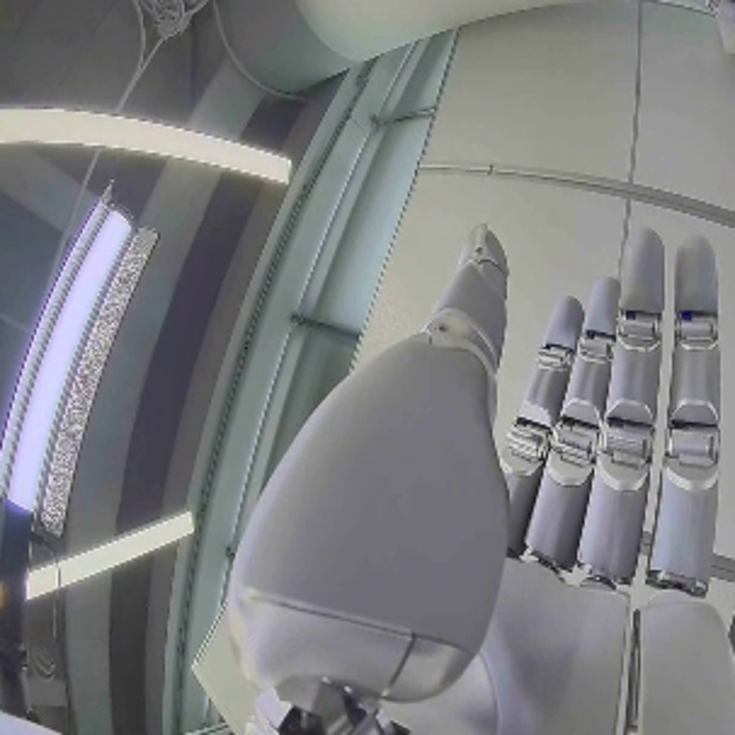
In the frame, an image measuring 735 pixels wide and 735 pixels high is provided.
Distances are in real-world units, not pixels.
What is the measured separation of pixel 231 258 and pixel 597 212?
75.57 inches

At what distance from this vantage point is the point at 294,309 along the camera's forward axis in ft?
6.737

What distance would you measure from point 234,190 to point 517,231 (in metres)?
1.657

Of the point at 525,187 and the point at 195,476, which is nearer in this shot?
the point at 525,187

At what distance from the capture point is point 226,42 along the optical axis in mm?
1485

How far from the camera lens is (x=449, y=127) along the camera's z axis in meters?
1.212

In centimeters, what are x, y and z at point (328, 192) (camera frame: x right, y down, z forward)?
(-26.5, -84.1, 193.4)

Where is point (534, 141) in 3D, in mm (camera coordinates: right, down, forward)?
(565, -664, 971)

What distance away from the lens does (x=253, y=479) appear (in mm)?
2121

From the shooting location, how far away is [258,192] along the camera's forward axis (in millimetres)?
1928

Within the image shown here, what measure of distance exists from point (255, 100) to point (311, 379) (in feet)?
4.637

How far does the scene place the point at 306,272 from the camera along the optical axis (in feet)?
6.672

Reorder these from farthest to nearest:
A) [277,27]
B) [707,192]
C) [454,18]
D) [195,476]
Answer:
[195,476]
[277,27]
[454,18]
[707,192]

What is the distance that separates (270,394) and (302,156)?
114.3cm

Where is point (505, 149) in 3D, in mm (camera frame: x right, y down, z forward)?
(477, -656, 1040)

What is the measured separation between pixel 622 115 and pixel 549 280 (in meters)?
0.591

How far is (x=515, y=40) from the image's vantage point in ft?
3.533

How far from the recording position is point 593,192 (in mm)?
825

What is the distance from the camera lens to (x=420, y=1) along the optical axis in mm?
1051

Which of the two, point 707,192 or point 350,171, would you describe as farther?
point 350,171

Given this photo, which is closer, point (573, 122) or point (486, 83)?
point (573, 122)

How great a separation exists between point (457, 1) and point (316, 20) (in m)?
0.674

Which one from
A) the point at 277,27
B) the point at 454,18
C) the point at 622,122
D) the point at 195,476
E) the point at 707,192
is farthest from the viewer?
the point at 195,476
